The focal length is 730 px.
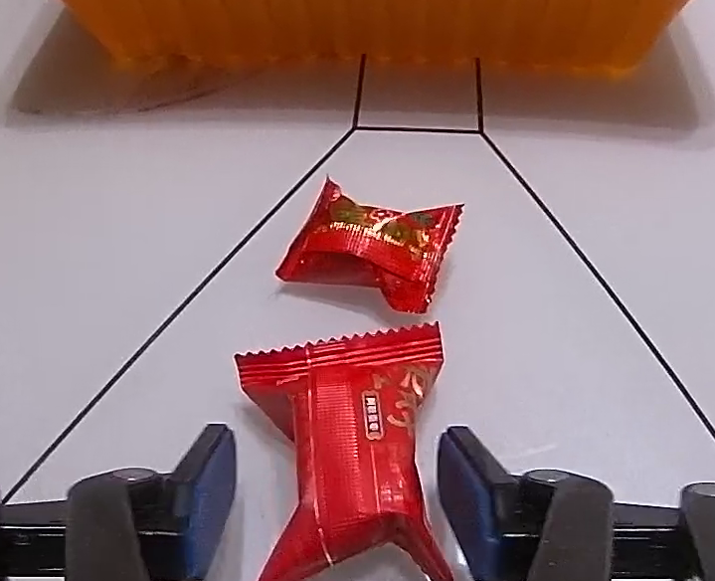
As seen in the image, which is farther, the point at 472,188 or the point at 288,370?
the point at 472,188

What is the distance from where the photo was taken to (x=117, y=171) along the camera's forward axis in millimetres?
257

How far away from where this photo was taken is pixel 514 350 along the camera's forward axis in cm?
20.8

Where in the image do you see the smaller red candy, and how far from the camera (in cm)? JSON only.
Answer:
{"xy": [371, 243], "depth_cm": 20.8}

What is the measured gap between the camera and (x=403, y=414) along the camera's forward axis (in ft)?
0.495

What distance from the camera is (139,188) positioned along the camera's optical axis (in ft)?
0.825

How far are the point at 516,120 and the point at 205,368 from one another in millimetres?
141

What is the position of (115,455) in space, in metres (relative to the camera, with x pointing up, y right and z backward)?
(-0.046, -0.067, -0.195)

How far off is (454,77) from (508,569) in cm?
21.6

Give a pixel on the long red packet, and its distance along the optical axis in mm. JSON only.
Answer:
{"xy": [352, 456], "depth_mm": 142}

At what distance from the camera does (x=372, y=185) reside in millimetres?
247

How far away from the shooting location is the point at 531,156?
0.251 metres

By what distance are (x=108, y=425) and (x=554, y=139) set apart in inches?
6.95

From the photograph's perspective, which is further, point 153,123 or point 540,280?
point 153,123

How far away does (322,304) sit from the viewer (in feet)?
0.723

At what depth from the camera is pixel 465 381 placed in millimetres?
204

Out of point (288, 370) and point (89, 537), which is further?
point (288, 370)

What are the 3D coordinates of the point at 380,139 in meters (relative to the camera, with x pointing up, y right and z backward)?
(0.053, 0.008, -0.259)

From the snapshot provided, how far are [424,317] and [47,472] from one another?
117 millimetres
